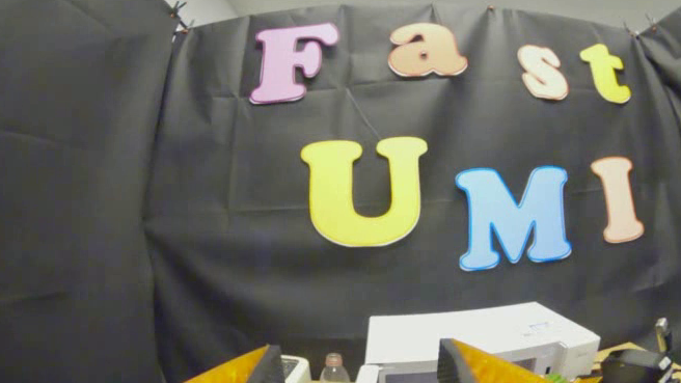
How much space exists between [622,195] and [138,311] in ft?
5.16

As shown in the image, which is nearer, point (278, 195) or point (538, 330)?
point (538, 330)

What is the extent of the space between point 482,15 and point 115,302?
1588 millimetres

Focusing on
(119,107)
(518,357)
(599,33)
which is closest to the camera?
(518,357)

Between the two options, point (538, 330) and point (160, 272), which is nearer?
point (538, 330)

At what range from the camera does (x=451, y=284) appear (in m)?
0.84

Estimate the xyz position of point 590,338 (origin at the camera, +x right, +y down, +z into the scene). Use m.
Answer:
(0.449, 0.302, 0.416)

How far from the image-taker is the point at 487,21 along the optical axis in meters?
0.97

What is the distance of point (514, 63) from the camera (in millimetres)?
937

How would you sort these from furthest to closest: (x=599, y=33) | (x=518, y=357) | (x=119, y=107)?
1. (x=599, y=33)
2. (x=119, y=107)
3. (x=518, y=357)

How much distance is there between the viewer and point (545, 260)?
826 millimetres

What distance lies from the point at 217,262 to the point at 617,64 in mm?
1658

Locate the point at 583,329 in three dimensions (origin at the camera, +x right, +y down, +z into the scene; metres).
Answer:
(0.467, 0.301, 0.459)

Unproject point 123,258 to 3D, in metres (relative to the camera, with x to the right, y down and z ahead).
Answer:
(-0.607, 0.207, 0.762)

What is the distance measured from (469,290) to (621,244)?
567 millimetres

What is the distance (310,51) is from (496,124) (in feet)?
2.21

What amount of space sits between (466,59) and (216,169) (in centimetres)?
89.4

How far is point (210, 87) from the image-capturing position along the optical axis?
102.2cm

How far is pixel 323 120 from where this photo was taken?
0.98 meters

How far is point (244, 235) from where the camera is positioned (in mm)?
891

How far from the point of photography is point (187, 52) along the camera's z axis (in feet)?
3.42

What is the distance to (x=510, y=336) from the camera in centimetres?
50.7
